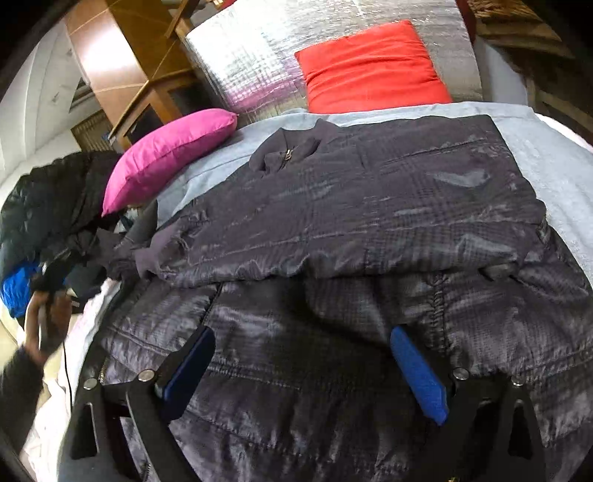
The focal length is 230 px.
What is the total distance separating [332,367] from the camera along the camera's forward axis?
0.359 ft

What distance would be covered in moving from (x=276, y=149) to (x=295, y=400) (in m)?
0.385

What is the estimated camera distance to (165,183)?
495 millimetres

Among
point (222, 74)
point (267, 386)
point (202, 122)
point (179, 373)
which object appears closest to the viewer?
point (179, 373)

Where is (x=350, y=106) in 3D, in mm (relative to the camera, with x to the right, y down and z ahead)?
(123, -387, 478)

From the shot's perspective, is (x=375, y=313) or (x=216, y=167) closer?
(x=375, y=313)

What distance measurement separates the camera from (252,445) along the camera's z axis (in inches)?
3.56

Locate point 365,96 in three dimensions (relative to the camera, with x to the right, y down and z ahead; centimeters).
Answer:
(16.3, -41.7, 46.0)

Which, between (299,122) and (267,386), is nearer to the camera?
(267,386)

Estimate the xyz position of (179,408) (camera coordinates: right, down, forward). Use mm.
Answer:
(-47, 57, 64)

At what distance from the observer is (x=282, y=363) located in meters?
0.121

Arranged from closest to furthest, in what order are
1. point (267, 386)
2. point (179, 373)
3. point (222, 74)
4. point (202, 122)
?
point (179, 373) → point (267, 386) → point (202, 122) → point (222, 74)

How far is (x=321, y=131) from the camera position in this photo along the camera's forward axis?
35.5 cm

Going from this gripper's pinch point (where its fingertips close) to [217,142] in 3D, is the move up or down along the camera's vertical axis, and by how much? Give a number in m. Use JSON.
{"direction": "up", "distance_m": 0.306}

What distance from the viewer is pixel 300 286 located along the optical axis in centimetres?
15.5

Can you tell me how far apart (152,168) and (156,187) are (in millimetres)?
68

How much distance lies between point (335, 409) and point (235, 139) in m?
0.535

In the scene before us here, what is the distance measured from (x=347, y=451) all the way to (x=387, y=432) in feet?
0.068

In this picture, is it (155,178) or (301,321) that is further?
(155,178)

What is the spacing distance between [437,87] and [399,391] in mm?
605

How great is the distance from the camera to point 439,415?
0.050m

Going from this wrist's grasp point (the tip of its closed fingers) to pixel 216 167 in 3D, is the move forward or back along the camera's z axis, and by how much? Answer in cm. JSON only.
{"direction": "forward", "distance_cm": 30.8}

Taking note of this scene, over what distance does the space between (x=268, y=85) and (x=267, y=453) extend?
0.976m

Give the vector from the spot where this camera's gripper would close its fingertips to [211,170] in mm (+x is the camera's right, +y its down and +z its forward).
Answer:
(-197, -227, 311)

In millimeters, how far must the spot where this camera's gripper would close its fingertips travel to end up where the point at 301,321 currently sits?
6

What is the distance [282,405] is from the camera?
103 mm

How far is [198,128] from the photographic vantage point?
16.11 inches
